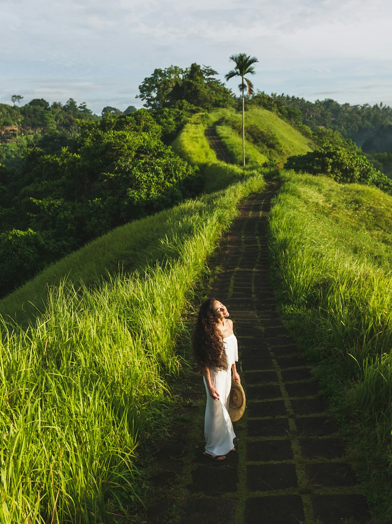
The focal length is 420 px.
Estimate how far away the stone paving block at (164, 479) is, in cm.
293.9
